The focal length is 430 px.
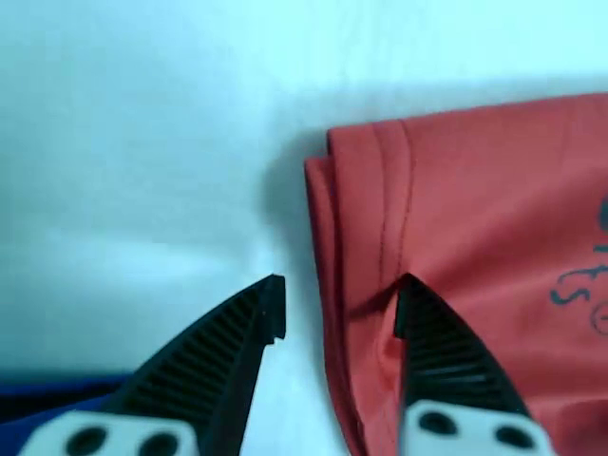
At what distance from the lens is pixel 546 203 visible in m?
0.12

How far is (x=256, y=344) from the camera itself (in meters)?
0.11

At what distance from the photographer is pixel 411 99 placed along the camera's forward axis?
113 millimetres

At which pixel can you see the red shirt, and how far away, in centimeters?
[475, 229], 12.8 centimeters

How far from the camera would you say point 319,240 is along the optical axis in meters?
0.12

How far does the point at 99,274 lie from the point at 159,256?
20 mm

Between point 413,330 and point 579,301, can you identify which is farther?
point 579,301

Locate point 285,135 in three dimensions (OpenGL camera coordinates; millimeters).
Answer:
(-5, 25, -117)

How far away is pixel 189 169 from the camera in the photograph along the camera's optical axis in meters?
0.12

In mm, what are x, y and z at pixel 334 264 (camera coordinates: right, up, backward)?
(9, -11, -128)

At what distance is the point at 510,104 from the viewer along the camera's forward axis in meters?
0.12

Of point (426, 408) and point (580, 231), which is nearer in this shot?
point (426, 408)

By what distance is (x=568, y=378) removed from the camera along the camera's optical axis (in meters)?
0.16

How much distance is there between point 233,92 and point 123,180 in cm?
4.0

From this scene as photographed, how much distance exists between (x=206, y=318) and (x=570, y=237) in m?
0.11

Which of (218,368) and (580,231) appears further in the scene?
(580,231)

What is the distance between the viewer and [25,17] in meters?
0.10

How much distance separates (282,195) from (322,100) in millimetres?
29
